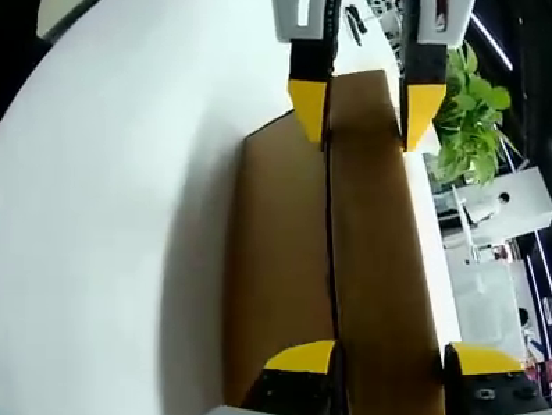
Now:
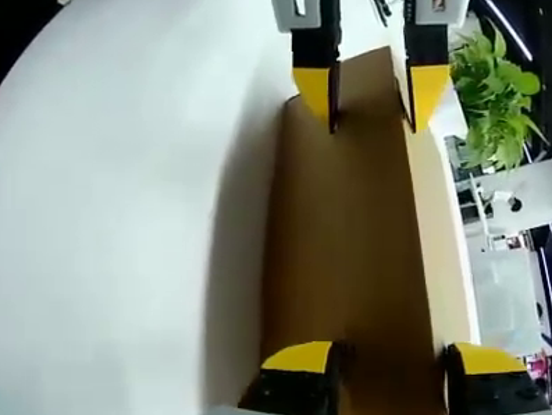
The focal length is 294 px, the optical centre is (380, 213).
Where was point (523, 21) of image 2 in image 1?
[503, 31]
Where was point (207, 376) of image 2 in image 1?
[178, 392]
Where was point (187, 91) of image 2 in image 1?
[151, 133]
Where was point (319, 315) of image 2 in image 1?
[269, 340]
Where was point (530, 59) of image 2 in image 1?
[510, 68]
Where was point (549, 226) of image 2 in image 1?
[535, 233]
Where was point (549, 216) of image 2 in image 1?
[535, 223]
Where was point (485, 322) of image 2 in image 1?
[470, 332]
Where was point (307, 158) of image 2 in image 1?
[262, 193]
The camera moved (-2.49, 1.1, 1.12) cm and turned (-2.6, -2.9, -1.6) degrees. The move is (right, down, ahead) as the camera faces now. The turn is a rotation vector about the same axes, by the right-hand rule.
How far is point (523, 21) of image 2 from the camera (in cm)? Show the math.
Same point in image 1: (503, 31)
Lens distortion: too large to triangulate
Estimated depth ≈ 361.7 cm
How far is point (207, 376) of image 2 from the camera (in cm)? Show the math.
Same point in image 1: (178, 392)
Lens distortion: too large to triangulate
Estimated depth ≈ 11.3 cm
